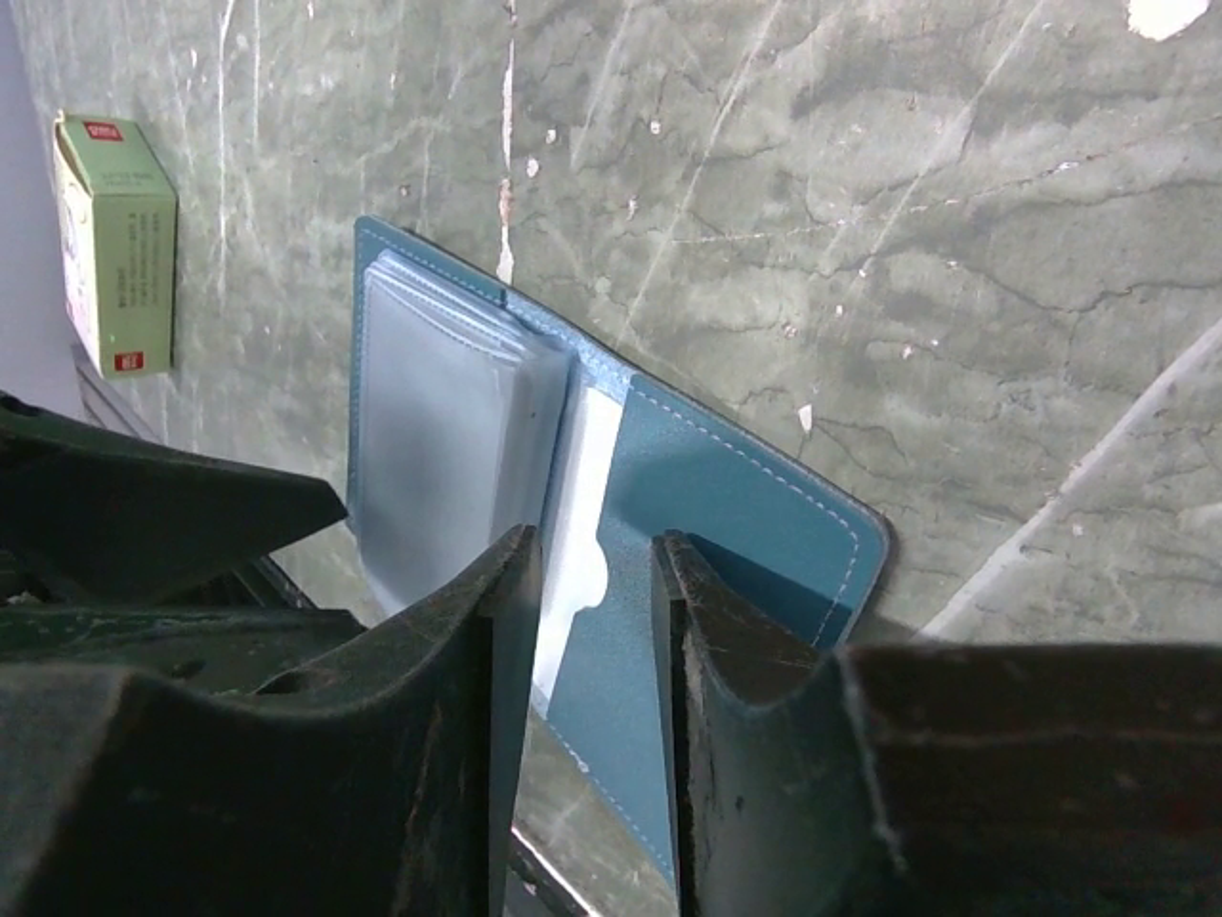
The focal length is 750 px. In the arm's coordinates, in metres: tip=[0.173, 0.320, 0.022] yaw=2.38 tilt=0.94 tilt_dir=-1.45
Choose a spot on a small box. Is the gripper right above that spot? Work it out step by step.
Small box: pixel (111, 186)
Spot straight below the gripper: (645, 523)
Error right in the picture: about -0.289 m
Error up in the picture: about 0.066 m
Picture right, in the arm's axes = (cos(yaw), sin(yaw)) = (cos(2.38), sin(2.38)) = (-0.724, 0.690)
Picture up, in the arm's axes = (-sin(yaw), cos(yaw)) = (-0.690, -0.724)
Move = error right * picture right + error up * picture up = -0.289 * (-0.724, 0.690) + 0.066 * (-0.690, -0.724) = (0.164, -0.247) m
Goal = tip + move = (0.173, 0.320) + (0.164, -0.247) = (0.337, 0.073) m
Length of the move = sqrt(0.164^2 + (-0.247)^2) = 0.296 m
Lined up (within 0.02 m)? 0.296 >= 0.02, so no
